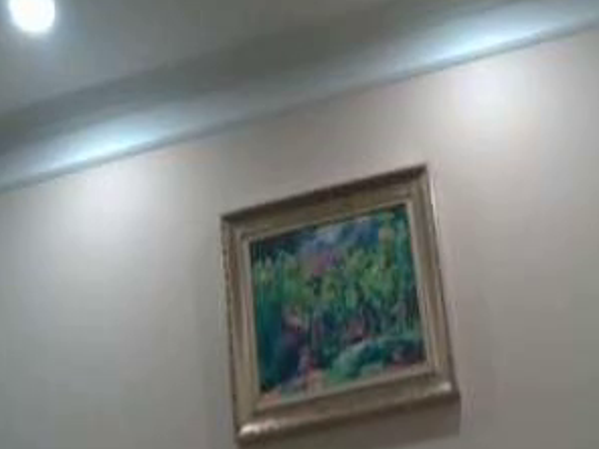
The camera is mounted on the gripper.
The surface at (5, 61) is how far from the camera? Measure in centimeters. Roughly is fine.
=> 269 cm
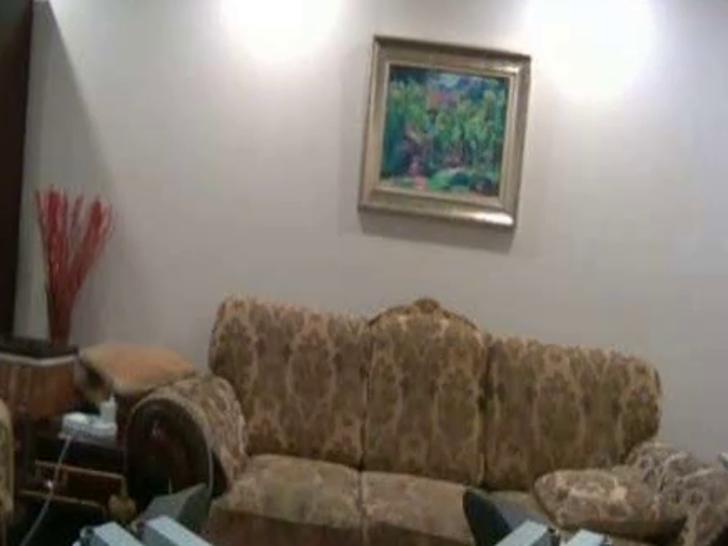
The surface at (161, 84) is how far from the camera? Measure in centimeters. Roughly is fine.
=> 286 cm
